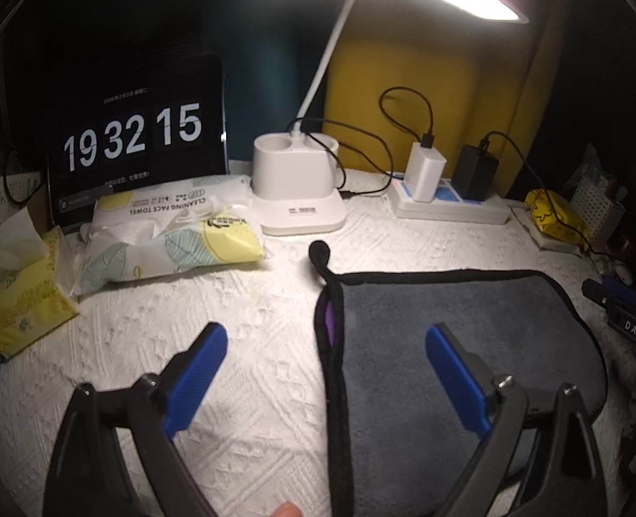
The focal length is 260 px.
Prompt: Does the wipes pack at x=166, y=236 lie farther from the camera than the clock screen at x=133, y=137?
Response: No

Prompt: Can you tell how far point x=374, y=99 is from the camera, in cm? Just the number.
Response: 27.5

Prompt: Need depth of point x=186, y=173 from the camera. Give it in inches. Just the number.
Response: 10.2

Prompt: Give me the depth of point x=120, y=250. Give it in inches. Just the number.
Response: 6.6

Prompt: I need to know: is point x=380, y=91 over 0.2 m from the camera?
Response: Yes

